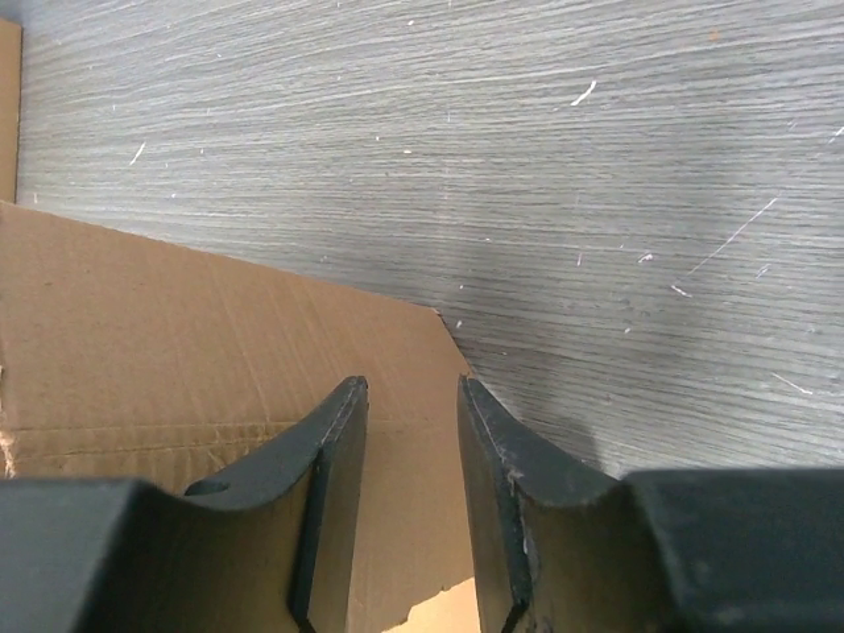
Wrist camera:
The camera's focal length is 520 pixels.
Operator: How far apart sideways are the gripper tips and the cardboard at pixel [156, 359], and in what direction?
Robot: left by 5.8cm
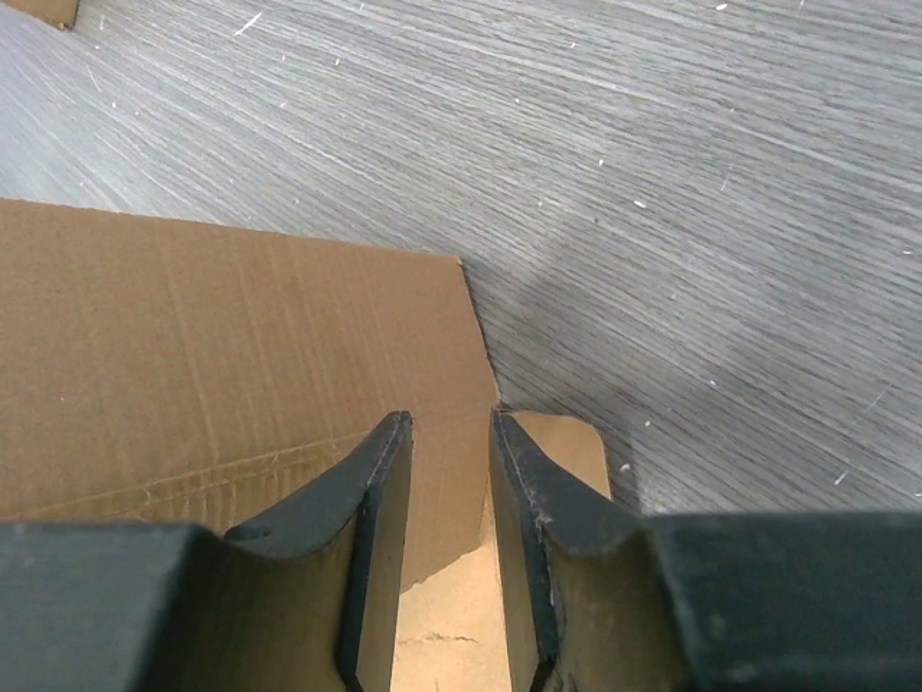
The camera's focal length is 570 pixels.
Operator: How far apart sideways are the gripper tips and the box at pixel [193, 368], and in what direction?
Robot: left by 5.7cm
